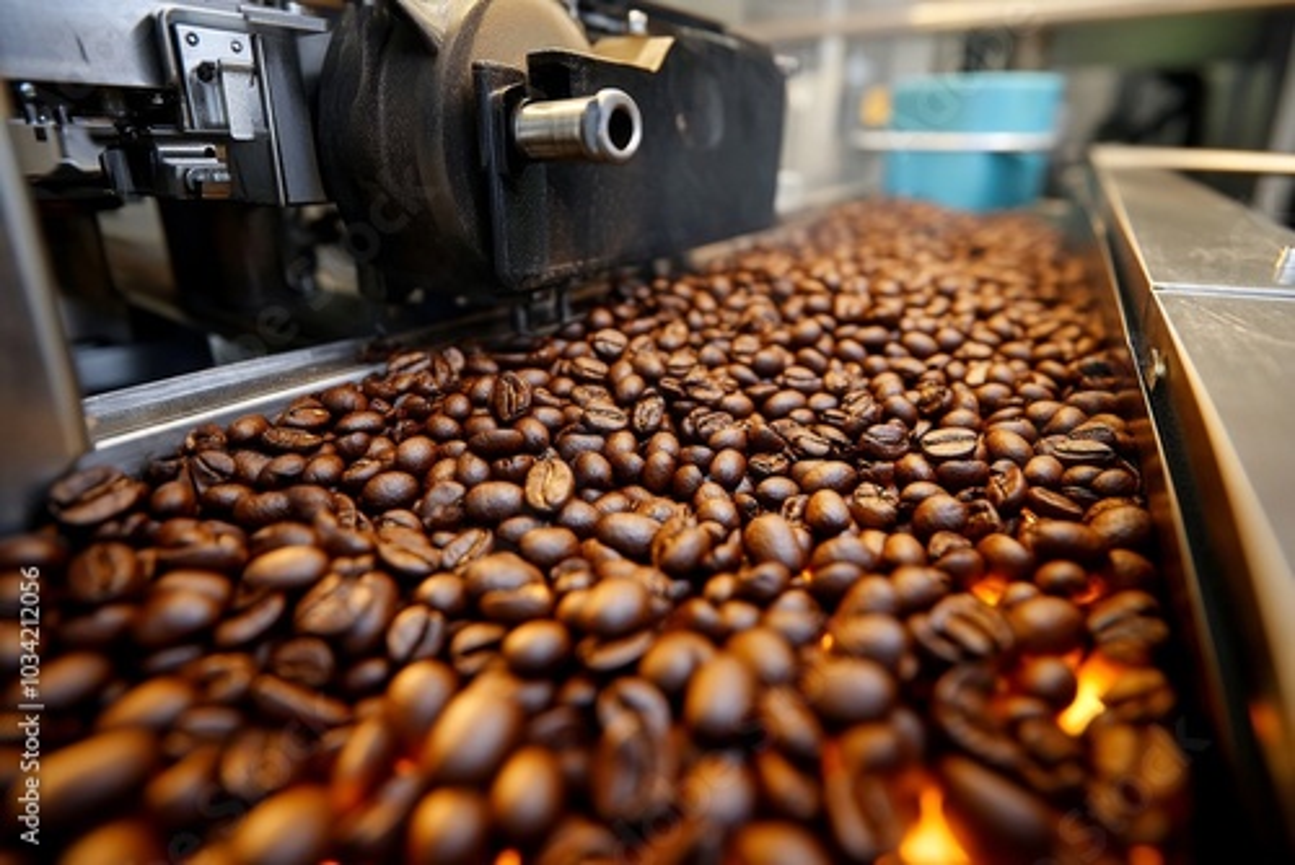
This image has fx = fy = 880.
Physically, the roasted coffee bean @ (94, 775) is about 1.4 centimetres in length.
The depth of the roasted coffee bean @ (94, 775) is 7.4 centimetres.
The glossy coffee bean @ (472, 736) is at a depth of 7.6 centimetres.
